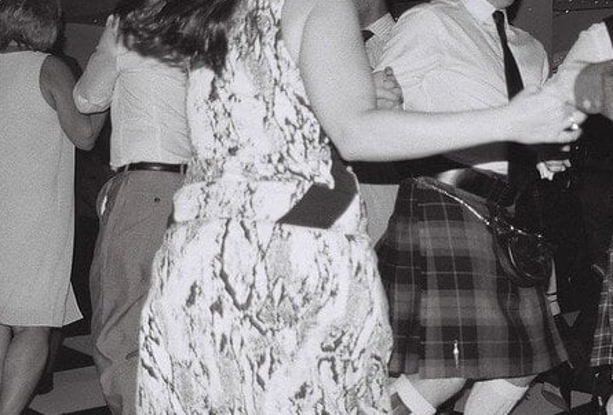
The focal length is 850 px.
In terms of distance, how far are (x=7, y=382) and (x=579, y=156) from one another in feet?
5.46

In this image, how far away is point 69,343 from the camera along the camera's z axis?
401cm

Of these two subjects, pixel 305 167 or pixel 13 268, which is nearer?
pixel 305 167

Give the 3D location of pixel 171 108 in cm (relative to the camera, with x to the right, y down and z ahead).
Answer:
(-33, -24, 210)

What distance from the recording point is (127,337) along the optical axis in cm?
212

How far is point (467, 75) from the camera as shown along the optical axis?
216cm

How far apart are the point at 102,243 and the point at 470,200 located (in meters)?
0.91

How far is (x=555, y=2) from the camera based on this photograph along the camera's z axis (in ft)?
30.1

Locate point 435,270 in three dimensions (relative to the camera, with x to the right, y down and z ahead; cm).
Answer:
(32, 16, 209)

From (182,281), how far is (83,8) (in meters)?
9.76

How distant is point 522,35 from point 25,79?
54.7 inches

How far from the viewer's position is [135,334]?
2.13 m

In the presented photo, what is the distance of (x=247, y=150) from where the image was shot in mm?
1114

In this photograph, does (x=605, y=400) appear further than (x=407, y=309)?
Yes

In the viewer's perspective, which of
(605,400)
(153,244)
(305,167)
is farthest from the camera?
(605,400)

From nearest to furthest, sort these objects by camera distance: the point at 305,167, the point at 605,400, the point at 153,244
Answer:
the point at 305,167 → the point at 153,244 → the point at 605,400

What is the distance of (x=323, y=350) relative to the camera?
3.61 ft

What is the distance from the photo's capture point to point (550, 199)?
98.1 inches

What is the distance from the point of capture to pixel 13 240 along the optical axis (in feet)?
7.85

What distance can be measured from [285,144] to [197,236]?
166mm

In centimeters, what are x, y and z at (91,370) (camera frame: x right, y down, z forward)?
(-86, 65, 351)

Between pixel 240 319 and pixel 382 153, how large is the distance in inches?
11.0

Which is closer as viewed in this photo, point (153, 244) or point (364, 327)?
point (364, 327)
